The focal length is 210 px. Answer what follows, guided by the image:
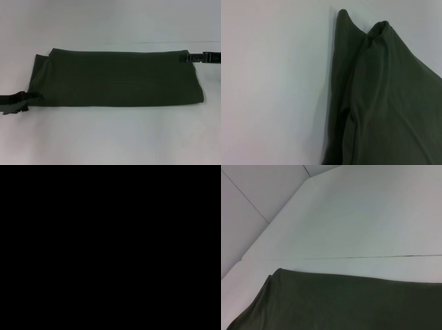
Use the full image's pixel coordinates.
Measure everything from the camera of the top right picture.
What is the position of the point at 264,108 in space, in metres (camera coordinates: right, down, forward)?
(-0.055, 0.021, 0.181)

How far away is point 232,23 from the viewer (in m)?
0.191

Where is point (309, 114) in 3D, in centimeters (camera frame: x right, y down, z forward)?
(-1.9, 3.0, 20.5)

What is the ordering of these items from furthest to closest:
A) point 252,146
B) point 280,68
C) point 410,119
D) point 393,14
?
1. point 393,14
2. point 410,119
3. point 280,68
4. point 252,146

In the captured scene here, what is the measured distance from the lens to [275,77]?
19.8 cm

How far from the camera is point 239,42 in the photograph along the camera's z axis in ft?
0.620

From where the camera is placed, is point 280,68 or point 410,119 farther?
point 410,119

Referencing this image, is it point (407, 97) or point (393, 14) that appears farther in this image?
point (393, 14)

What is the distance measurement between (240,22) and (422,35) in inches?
15.65

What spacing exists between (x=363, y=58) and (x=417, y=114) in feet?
0.429

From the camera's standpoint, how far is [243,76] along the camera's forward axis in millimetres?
180

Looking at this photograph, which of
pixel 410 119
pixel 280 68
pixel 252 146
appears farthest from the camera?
pixel 410 119

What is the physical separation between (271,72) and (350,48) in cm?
12.7

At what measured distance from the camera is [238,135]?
0.531 ft

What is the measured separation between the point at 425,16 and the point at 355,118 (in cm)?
41.0

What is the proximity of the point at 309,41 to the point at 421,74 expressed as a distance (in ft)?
0.780

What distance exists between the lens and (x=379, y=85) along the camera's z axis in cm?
27.7

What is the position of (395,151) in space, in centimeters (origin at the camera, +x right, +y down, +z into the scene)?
(8.1, 8.3, 25.9)

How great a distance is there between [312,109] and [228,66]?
0.277 feet

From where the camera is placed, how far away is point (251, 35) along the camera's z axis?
0.199 metres

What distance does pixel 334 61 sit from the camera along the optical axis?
25.6 centimetres

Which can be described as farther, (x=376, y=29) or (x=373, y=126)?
(x=376, y=29)

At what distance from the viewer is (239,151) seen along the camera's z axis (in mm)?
158
